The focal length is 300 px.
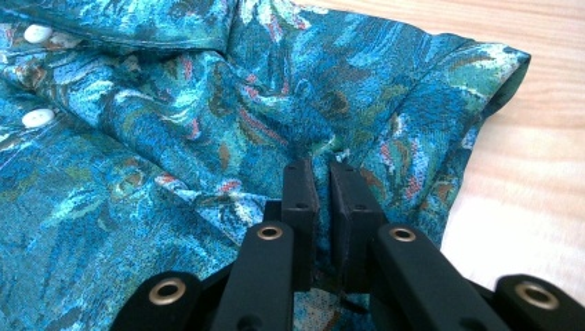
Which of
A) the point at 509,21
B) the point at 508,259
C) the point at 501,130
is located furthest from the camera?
the point at 509,21

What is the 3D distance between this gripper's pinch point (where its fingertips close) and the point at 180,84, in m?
0.073

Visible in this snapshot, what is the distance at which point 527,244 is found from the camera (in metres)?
0.101

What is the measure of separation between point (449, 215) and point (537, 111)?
2.82 inches

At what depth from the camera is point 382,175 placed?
0.088 metres

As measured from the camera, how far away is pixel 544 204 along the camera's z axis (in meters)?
0.107

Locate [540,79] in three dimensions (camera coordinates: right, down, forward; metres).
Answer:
(0.114, -0.040, 0.137)

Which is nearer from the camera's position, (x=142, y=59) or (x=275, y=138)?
(x=275, y=138)

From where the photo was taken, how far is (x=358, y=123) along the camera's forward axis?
0.329 feet

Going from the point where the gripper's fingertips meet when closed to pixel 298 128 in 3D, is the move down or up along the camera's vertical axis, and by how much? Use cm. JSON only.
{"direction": "up", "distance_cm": 1.9}

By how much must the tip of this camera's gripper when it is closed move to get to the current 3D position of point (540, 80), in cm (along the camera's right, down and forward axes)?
(10.5, -4.5, 2.4)

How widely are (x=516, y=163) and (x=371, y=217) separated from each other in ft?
0.275

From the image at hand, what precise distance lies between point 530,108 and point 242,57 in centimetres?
12.9

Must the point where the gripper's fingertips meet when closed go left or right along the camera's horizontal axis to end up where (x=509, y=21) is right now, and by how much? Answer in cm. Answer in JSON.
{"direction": "right", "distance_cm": 10.8}

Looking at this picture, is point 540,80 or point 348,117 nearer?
point 348,117

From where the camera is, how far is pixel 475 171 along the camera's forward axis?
11.6 cm

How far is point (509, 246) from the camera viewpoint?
101 mm

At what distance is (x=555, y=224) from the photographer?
104 millimetres

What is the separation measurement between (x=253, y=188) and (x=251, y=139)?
0.020 meters

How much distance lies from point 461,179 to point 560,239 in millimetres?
38

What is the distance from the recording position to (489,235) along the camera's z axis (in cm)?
10.4

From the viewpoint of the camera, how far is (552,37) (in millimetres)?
150

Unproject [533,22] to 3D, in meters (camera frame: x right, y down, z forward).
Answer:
(0.127, -0.075, 0.157)

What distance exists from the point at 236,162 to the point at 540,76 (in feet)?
0.474

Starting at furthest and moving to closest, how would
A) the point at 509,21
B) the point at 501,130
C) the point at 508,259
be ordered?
the point at 509,21
the point at 501,130
the point at 508,259

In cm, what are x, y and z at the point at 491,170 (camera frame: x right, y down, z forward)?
(7.8, 0.2, 11.6)

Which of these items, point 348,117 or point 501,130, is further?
point 501,130
